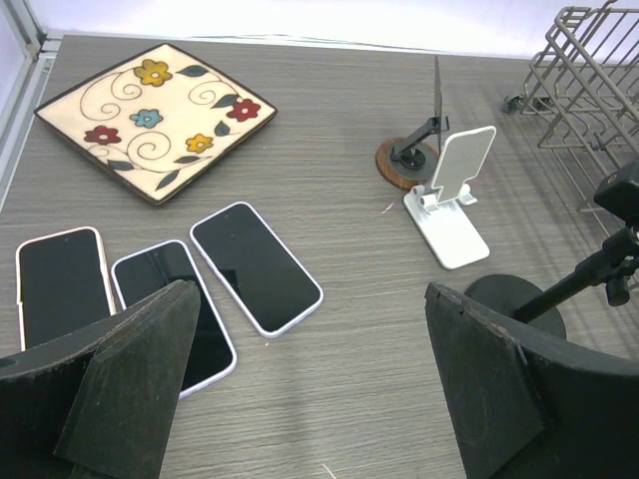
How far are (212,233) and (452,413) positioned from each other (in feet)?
1.110

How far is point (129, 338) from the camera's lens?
94 millimetres

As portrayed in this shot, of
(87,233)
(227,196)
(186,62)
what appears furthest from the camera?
(186,62)

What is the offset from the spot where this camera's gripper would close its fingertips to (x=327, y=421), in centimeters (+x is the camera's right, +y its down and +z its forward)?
(1.0, 14.0, 19.4)

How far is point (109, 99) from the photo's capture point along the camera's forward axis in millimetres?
493

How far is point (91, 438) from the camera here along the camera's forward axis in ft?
0.257

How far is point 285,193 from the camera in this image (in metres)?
0.468

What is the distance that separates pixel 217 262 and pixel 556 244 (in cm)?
41.0

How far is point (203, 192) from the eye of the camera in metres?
0.452

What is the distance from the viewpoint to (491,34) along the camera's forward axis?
70.8 centimetres

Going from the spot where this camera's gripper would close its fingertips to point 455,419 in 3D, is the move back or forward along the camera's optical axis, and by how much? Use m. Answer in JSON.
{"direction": "back", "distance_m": 0.030}

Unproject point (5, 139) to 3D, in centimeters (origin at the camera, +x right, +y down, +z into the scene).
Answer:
(-37.8, -12.3, 46.5)

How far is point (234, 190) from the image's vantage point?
460 millimetres

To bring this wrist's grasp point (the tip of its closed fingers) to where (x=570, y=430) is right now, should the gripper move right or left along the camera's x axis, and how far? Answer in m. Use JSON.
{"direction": "right", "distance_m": 0.046}

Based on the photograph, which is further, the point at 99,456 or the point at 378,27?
the point at 378,27

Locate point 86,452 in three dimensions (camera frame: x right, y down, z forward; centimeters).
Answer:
(-4.7, 4.2, 7.7)

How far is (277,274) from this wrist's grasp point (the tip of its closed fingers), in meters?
0.254

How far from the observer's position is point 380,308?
40.7 centimetres

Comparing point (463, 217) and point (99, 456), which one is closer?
point (99, 456)

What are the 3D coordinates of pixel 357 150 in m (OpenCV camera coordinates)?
(0.050, -0.122, 0.524)

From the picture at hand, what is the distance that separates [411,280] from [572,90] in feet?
1.686

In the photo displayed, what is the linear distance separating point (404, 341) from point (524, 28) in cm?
64.9

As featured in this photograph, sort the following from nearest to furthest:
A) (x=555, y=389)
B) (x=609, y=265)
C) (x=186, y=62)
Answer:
(x=555, y=389)
(x=609, y=265)
(x=186, y=62)

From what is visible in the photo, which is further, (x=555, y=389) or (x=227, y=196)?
(x=227, y=196)

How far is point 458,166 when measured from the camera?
16.37 inches

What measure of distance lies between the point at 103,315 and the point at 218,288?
0.105m

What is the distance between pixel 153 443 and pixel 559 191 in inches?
23.04
